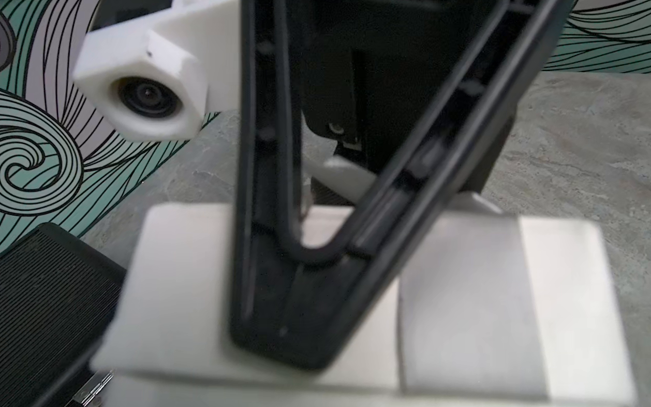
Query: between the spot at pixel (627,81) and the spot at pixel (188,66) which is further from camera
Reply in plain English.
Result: The farther one is the spot at pixel (627,81).
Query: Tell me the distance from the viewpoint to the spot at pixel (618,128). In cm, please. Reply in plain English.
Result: Depth: 36.7 centimetres.
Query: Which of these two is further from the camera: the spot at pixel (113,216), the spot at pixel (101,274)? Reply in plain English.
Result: Farther: the spot at pixel (113,216)
